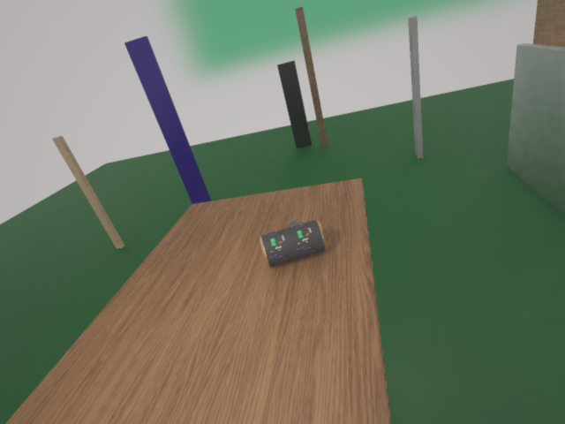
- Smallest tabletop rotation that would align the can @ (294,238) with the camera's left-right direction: 9°
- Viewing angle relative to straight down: 63°
